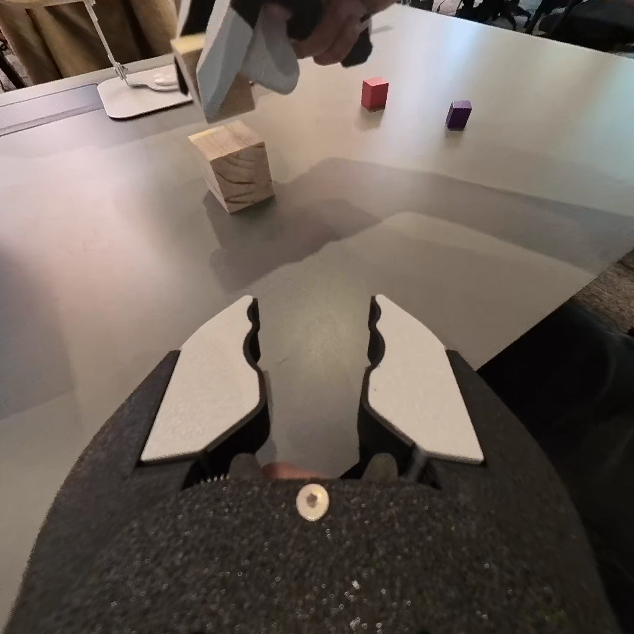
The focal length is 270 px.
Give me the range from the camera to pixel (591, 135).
294 mm.

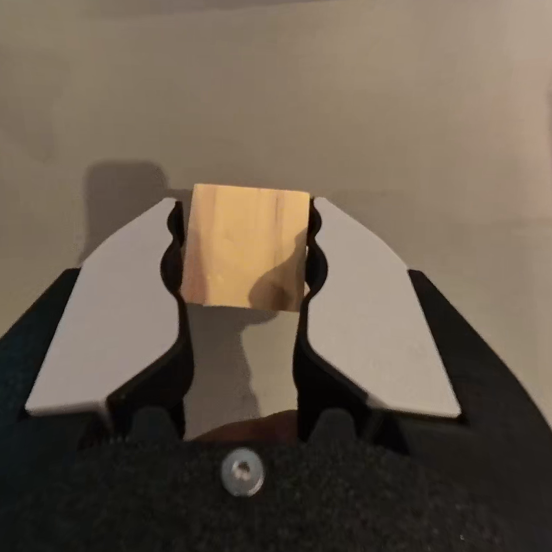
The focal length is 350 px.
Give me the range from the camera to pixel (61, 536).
46 mm.

